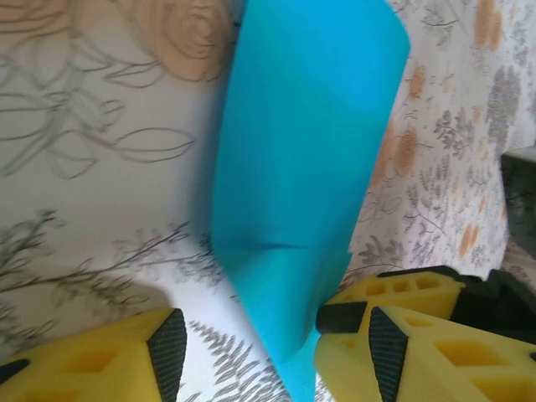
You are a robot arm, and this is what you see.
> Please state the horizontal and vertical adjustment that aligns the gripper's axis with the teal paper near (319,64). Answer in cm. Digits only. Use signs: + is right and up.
(1.5, 6.5)
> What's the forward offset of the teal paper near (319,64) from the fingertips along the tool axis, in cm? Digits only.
5.1
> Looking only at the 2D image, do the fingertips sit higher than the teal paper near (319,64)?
no
